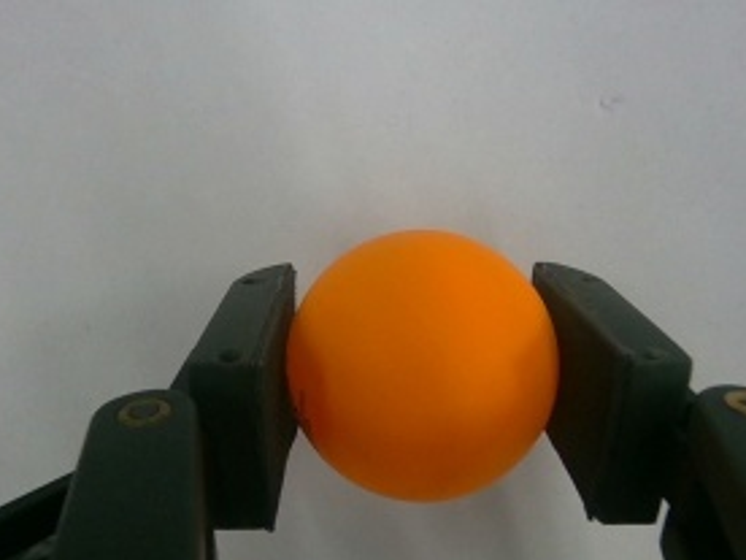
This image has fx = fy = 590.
### Teleop here, how wide is the orange ball located at column 423, row 358 so I can set the jaws? Give it in cm.
3.9cm

### If I'm looking through this camera, how far away is the orange ball located at column 423, row 358? Give it in cm.
7.7cm

